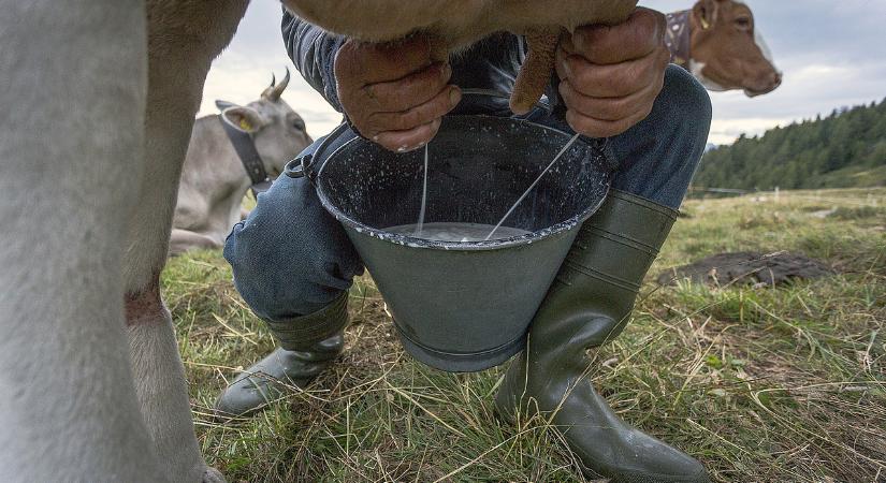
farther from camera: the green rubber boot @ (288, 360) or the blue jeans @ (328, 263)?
The green rubber boot, it's more distant.
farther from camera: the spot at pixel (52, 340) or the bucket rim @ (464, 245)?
The bucket rim @ (464, 245), it's more distant.
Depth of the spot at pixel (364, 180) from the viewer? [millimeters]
895mm or so.
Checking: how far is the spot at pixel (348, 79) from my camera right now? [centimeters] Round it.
Somewhere near 72cm.
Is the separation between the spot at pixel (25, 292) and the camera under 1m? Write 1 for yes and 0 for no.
1
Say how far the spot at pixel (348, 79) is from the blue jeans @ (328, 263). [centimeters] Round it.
The distance is about 27cm.
